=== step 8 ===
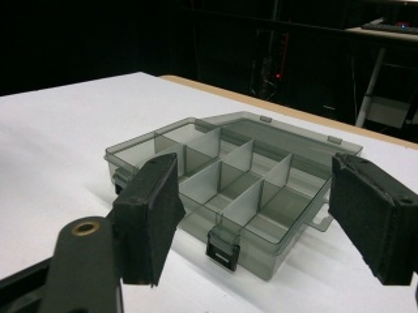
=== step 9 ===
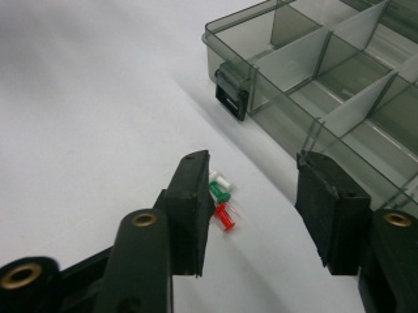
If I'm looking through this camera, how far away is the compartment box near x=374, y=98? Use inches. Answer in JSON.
{"estimate_in": 6.3}
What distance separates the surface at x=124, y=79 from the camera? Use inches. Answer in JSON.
{"estimate_in": 8.4}
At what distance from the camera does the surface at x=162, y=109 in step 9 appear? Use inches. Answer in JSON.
{"estimate_in": 7.7}
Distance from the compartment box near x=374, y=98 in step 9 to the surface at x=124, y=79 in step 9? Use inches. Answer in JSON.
{"estimate_in": 6.7}
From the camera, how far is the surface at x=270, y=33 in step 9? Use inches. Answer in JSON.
{"estimate_in": 8.5}
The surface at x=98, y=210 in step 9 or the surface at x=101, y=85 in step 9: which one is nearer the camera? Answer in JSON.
{"estimate": "surface at x=98, y=210 in step 9"}
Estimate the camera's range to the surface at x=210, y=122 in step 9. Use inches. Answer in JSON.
{"estimate_in": 7.4}
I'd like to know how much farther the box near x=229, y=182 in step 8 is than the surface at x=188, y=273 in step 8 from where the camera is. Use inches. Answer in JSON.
{"estimate_in": 2.6}
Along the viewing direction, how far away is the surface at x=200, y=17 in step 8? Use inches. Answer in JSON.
{"estimate_in": 50.8}
